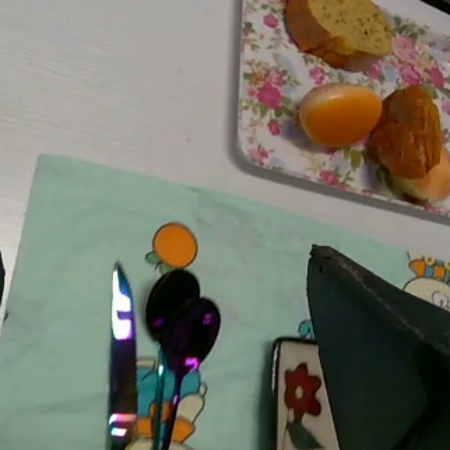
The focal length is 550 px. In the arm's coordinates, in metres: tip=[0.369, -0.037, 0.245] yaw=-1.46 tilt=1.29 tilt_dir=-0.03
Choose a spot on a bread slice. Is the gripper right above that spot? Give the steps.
Bread slice: pixel (333, 23)
Spot straight below the gripper: (9, 341)
Error right in the picture ≈ 0.252 m
Error up in the picture ≈ 0.294 m
Picture right, in the arm's axes = (cos(yaw), sin(yaw)) = (cos(-1.46), sin(-1.46)) = (0.111, -0.994)
Picture up, in the arm's axes = (-sin(yaw), cos(yaw)) = (0.994, 0.111)
Move = error right × picture right + error up × picture up = 0.252 × (0.111, -0.994) + 0.294 × (0.994, 0.111) = (0.320, -0.218) m
Goal = tip + move = (0.369, -0.037) + (0.320, -0.218) = (0.689, -0.255) m
Length of the move = √(0.320² + (-0.218)²) = 0.387 m
Lined up (within 0.02 m)? 0.387 ≥ 0.02, so no
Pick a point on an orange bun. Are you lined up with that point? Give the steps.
Orange bun: pixel (340, 113)
Spot straight below the gripper: (9, 341)
Error right in the picture ≈ 0.237 m
Error up in the picture ≈ 0.190 m
Picture right, in the arm's axes = (cos(yaw), sin(yaw)) = (cos(-1.46), sin(-1.46)) = (0.111, -0.994)
Picture up, in the arm's axes = (-sin(yaw), cos(yaw)) = (0.994, 0.111)
Move = error right × picture right + error up × picture up = 0.237 × (0.111, -0.994) + 0.190 × (0.994, 0.111) = (0.215, -0.214) m
Goal = tip + move = (0.369, -0.037) + (0.215, -0.214) = (0.584, -0.251) m
Length of the move = √(0.215² + (-0.214)²) = 0.303 m
Lined up (within 0.02 m)? 0.303 ≥ 0.02, so no
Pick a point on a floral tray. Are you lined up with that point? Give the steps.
Floral tray: pixel (277, 74)
Spot straight below the gripper: (9, 341)
Error right in the picture ≈ 0.206 m
Error up in the picture ≈ 0.243 m
Picture right, in the arm's axes = (cos(yaw), sin(yaw)) = (cos(-1.46), sin(-1.46)) = (0.111, -0.994)
Picture up, in the arm's axes = (-sin(yaw), cos(yaw)) = (0.994, 0.111)
Move = error right × picture right + error up × picture up = 0.206 × (0.111, -0.994) + 0.243 × (0.994, 0.111) = (0.264, -0.178) m
Goal = tip + move = (0.369, -0.037) + (0.264, -0.178) = (0.633, -0.215) m
Length of the move = √(0.264² + (-0.178)²) = 0.318 m
Lined up (within 0.02 m)? 0.318 ≥ 0.02, so no
